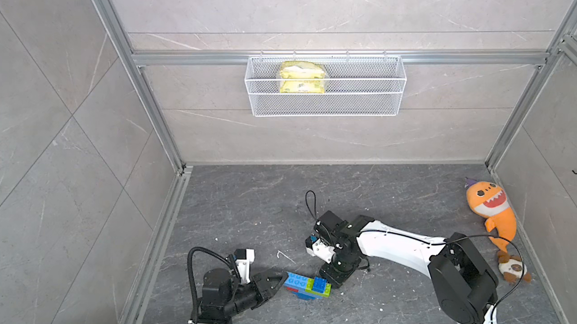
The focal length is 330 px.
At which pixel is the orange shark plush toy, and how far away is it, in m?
(489, 201), 1.019 m
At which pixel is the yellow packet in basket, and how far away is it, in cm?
(289, 69), 88.0 cm
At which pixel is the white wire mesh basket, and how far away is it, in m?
(275, 86), 0.907 m
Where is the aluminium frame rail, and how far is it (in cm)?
(135, 54), 93.0 cm
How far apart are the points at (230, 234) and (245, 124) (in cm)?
38.1
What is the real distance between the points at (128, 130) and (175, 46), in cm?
27.9
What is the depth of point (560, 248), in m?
0.949
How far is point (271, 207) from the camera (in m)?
1.111
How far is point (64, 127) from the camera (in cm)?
72.0
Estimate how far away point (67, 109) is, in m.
0.729
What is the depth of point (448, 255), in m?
0.566
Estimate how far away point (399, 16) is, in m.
0.860
